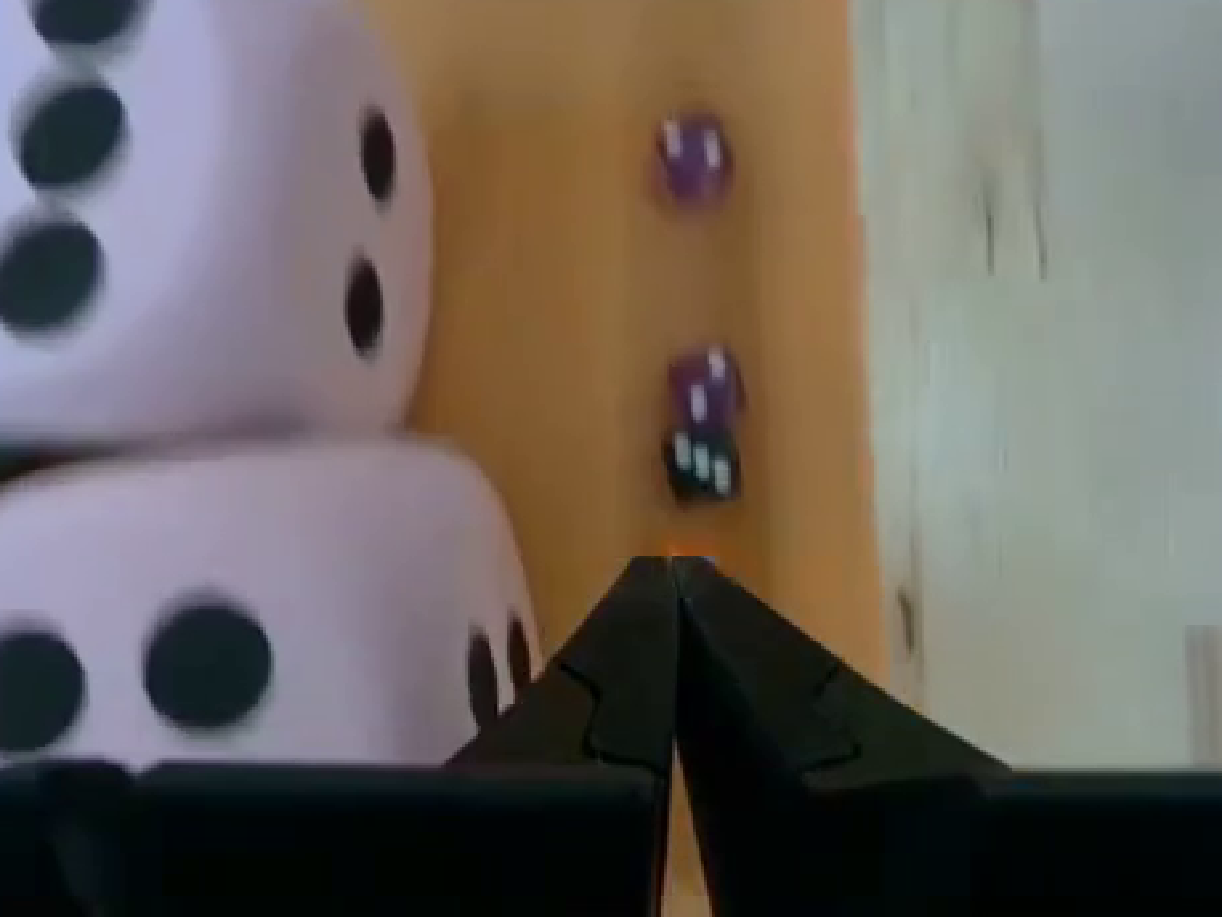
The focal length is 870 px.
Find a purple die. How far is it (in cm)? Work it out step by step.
Pixel: (707, 394)
Edge pixels: (670, 388), (742, 388)
Size in the image = 742 - 670 = 72 px
Actual size ≈ 1.4 cm
Depth = focal length × actual size / size in the image = 870 × 1.4 / 72 = 16.9 cm
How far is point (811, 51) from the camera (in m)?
0.189
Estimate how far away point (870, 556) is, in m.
0.177
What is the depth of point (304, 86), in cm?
12.6
